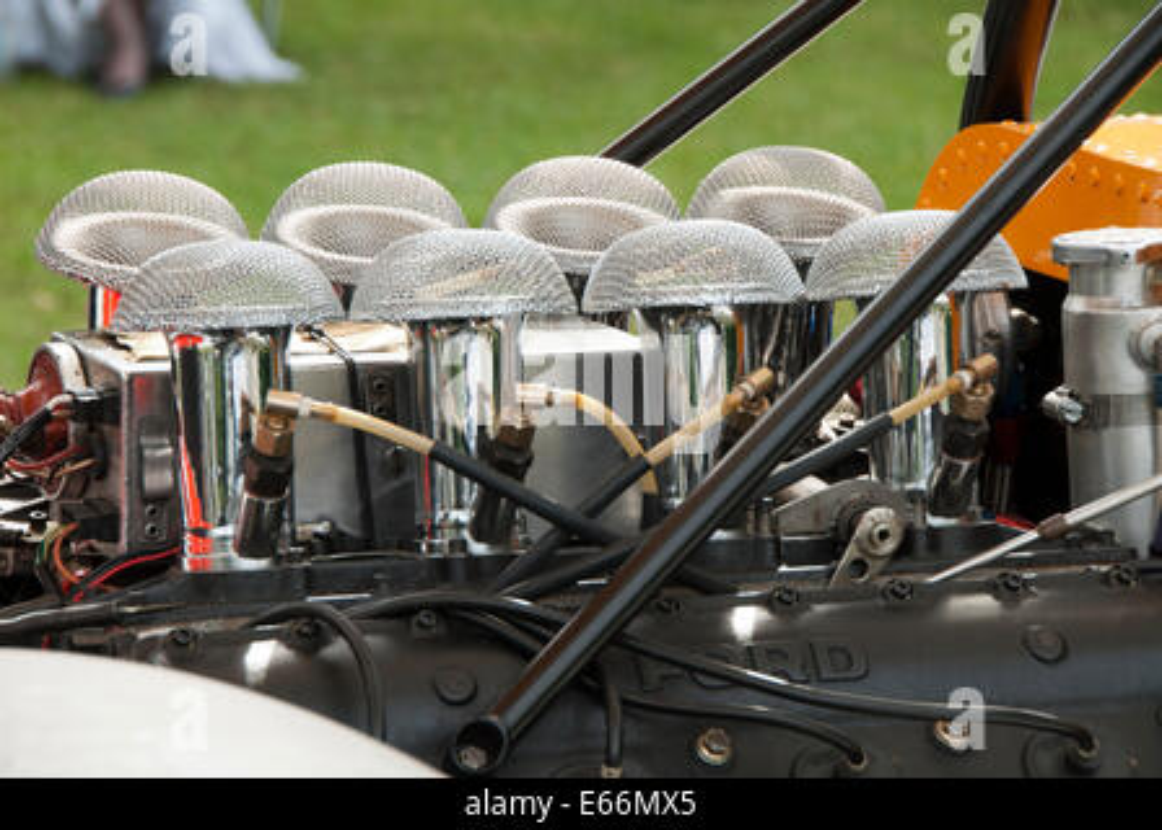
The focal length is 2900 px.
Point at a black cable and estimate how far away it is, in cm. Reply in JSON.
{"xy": [732, 670], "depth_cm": 126.8}
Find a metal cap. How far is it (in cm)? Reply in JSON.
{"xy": [226, 289], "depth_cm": 131.6}
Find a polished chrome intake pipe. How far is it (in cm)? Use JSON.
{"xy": [226, 379], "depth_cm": 132.8}
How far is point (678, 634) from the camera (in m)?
1.318
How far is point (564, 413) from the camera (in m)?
1.369
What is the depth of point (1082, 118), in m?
1.312
